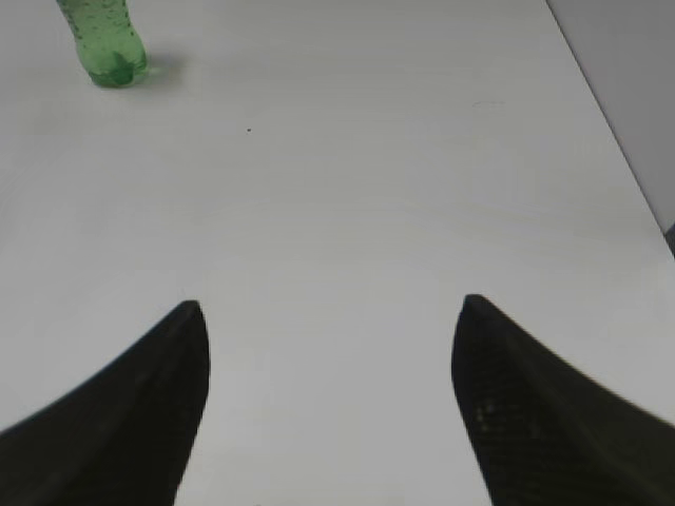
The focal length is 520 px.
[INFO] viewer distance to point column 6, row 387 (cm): 33.4
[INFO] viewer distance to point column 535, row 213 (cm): 42.6
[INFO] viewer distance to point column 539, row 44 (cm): 56.3
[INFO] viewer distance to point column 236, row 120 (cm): 48.6
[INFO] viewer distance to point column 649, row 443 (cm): 6.6
